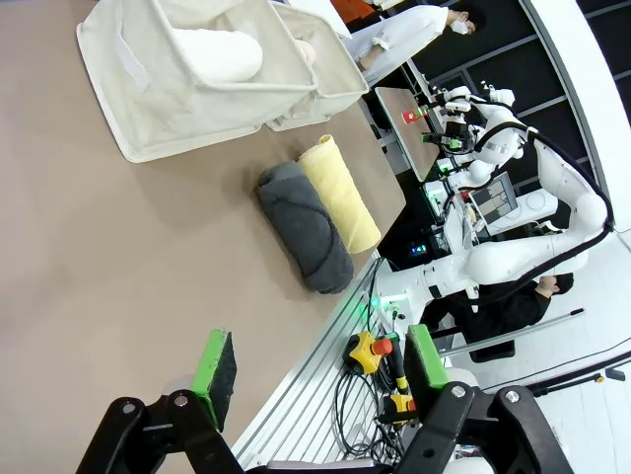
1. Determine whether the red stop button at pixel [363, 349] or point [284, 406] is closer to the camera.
point [284, 406]
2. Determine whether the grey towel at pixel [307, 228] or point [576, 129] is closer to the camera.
the grey towel at pixel [307, 228]
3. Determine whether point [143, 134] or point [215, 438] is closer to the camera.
point [215, 438]
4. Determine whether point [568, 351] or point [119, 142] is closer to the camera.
point [119, 142]
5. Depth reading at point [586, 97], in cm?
about 290.7 centimetres
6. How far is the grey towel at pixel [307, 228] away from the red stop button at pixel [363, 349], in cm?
about 42.5 centimetres
